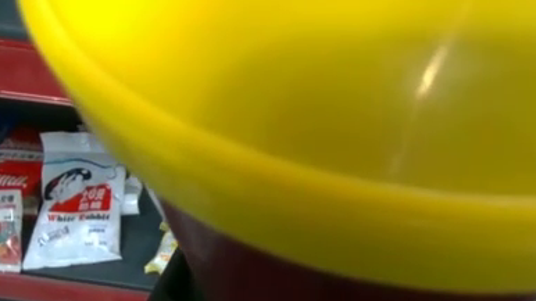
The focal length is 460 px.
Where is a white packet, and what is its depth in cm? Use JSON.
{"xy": [75, 239], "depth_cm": 65.9}
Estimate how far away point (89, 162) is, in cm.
70.6
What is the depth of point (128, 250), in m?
0.676
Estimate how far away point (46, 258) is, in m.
0.654
